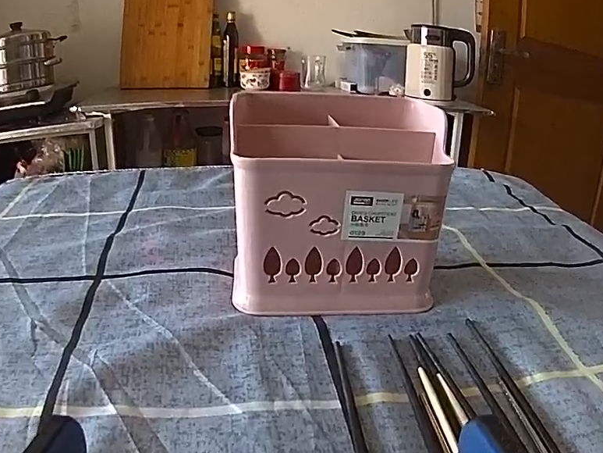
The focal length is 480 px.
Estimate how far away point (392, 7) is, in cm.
149.3
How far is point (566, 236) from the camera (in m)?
0.46
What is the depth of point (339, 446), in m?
0.23
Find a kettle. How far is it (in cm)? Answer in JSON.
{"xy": [429, 55], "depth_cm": 118.1}
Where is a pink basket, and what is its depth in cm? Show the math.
Location: (342, 182)
Opposite edges: (235, 204), (444, 202)
Size in the image = √((444 − 235)² + (204 − 202)²) = 209 px
Physical size ≈ 13.6 cm
Distance = focal length × physical size ÷ size in the image = 480 × 13.6 ÷ 209 = 31.2 cm
